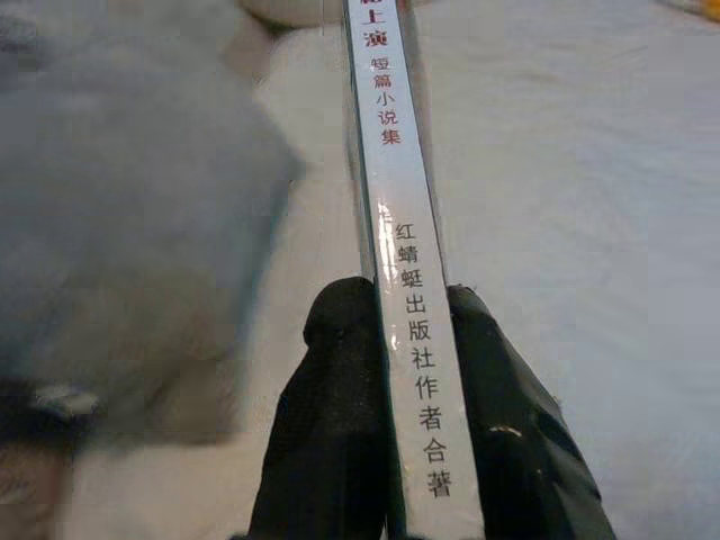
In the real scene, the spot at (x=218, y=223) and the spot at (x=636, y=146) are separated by 428 mm, point to point.
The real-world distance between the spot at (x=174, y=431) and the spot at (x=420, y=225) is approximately 279 mm.
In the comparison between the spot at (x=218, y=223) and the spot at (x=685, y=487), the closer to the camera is the spot at (x=685, y=487).
